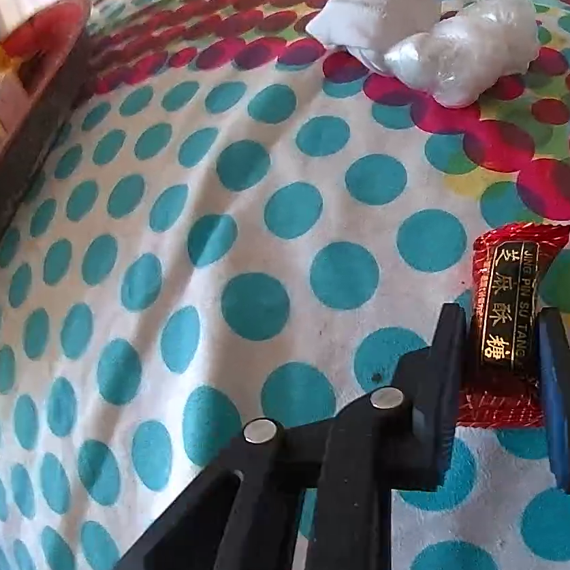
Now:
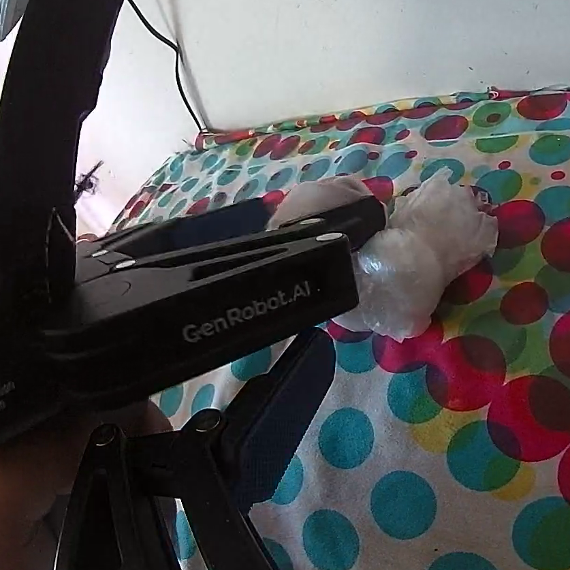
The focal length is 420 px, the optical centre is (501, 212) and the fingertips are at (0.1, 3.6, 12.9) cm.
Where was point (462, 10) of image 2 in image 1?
out of view
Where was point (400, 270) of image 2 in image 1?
[481, 43]
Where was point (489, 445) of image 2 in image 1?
[518, 201]
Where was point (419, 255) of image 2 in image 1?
[496, 39]
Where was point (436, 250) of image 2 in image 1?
[507, 43]
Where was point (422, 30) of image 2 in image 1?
out of view
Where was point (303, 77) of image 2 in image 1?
out of view
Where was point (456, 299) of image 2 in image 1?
[494, 95]
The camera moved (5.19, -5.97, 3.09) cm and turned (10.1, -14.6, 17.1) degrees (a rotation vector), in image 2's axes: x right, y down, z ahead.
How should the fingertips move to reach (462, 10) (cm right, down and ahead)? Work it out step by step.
In image 1: out of view, so can't triangulate
Estimated depth ≈ 22.8 cm
Right of the camera ≈ -2.3 cm
Down from the camera ≈ -12.0 cm
From the fingertips = (right, down, depth) − fingertips = (-2.3, -12.0, 22.8) − (0.1, 3.6, 12.9) = (-2.4, -15.6, 9.9) cm
Between the fingers? no
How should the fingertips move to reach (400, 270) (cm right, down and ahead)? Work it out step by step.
In image 1: (481, 43)
Lens distortion: small
Without the rotation = (481, 43) rotated by (-10.1, 14.6, -17.1) degrees = (550, 120)
Parallax in x = 550 − 400 = 150 px
Pixels from centre = 550 − 501 = 49 px
Depth = (focal length × move right − pixels from centre × move ahead) ÷ parallax = (420 × 5.19 − 49 × 3.09) ÷ 150 = (2179.8 − 151.41) ÷ 150 = 2028.39 ÷ 150 = 13.5 cm
Right of the camera = (x − centre x) × depth ÷ focal length = (400 − 501) × 13.5 ÷ 420 = -3.2 cm
Down from the camera = (y − centre y) × depth ÷ focal length = (270 − 212) × 13.5 ÷ 420 = 1.9 cm
From the fingertips = (right, down, depth) − fingertips = (-3.2, 1.9, 13.5) − (0.1, 3.6, 12.9) = (-3.3, -1.7, 0.6) cm
Between the fingers? maybe
